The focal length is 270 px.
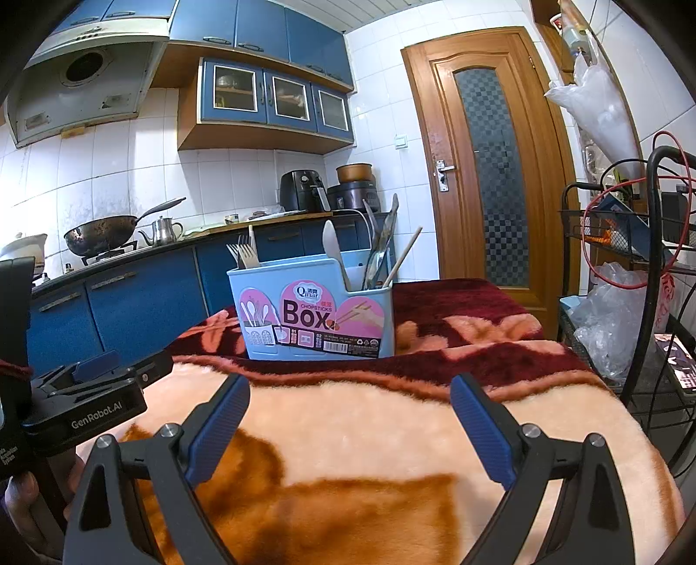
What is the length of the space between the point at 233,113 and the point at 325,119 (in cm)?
65.2

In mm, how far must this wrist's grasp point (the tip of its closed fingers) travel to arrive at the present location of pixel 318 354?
172

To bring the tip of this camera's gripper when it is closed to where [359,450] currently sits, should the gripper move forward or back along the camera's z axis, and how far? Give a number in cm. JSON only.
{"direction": "forward", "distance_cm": 3.0}

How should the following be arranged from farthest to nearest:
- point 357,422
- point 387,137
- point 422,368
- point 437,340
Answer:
point 387,137
point 437,340
point 422,368
point 357,422

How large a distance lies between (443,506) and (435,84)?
1.733 metres

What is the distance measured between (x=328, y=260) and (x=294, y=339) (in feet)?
0.324

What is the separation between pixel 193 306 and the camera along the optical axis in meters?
0.748

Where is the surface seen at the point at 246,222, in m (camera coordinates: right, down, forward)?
(-0.345, -0.268, 0.832)

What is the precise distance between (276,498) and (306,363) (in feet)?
0.563

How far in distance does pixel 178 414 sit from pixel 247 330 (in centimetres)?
13.7

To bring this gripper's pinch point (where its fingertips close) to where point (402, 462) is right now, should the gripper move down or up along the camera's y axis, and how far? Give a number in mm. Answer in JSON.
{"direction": "down", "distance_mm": 65}

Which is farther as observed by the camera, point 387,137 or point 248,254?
point 387,137

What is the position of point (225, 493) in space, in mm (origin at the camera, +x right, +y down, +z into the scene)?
(-78, 122, 124)

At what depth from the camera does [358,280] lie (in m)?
0.324

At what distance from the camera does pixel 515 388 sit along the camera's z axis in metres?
0.184

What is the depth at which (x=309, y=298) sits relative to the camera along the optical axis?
0.910 ft

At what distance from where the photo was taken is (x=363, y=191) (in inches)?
58.72

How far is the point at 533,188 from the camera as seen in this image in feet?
3.438

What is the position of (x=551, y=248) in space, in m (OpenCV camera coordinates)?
(1.066, -0.281, 1.086)

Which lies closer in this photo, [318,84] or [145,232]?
[145,232]

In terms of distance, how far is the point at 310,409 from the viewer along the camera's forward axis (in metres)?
0.209

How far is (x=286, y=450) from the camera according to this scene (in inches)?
6.51

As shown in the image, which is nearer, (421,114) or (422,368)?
(422,368)

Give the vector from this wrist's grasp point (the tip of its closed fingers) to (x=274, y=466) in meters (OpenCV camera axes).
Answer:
(-0.051, 0.075, 0.021)

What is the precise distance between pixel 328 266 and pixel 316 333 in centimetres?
7.5

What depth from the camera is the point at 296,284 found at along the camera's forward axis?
0.275 m

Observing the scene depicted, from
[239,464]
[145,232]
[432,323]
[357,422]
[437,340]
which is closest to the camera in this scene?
[239,464]
